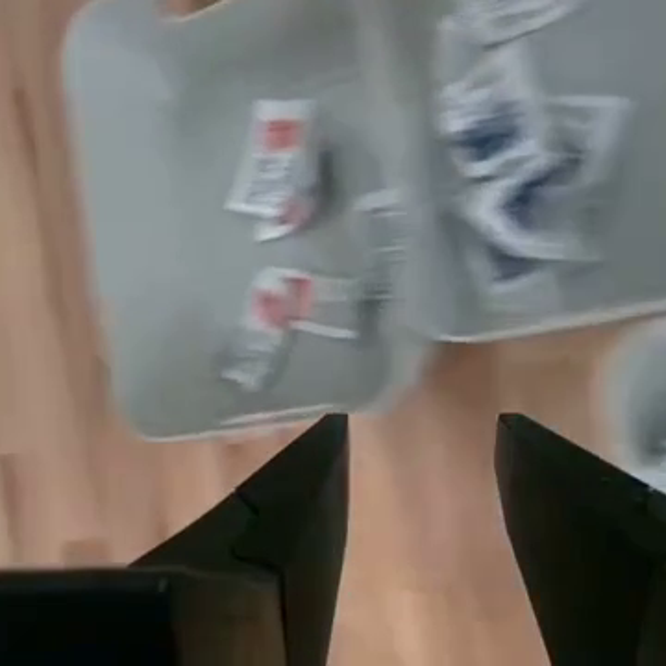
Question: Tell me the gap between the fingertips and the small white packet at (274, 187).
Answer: 23.0 cm

